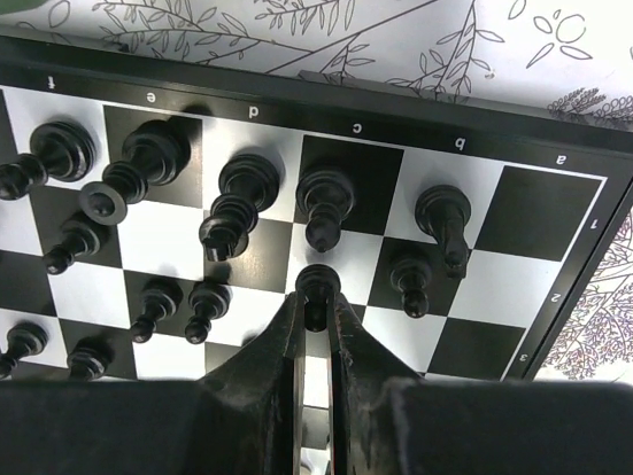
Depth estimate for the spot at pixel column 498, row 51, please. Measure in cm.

13.8 cm

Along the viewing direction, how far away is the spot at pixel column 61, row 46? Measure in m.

0.134 m

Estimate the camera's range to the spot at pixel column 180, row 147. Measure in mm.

144 mm

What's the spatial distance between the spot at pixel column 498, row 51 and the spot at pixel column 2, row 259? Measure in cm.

19.4 cm

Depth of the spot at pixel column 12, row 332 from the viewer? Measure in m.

0.188 m

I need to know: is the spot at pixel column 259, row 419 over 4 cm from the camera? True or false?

True

